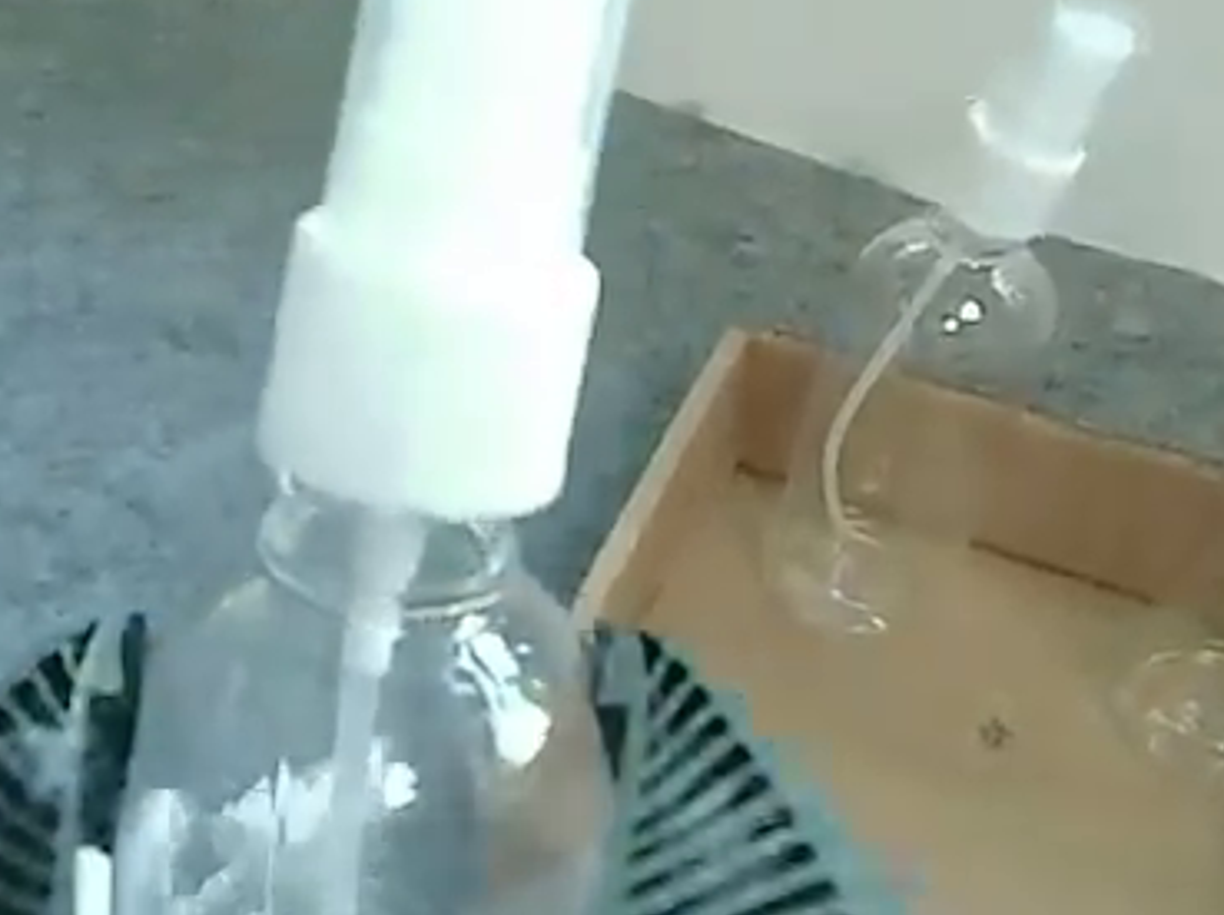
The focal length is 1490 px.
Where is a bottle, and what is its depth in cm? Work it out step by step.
Position in the image: (953, 300)
Edges: (854, 272), (1042, 348)
Size in the image = √((1042 − 854)² + (348 − 272)²) = 203 px
Real size ≈ 3.8 cm
Depth = focal length × real size ÷ size in the image = 1490 × 3.8 ÷ 203 = 27.9 cm
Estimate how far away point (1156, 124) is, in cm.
43.9
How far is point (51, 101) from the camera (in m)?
0.513
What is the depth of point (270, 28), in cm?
56.4
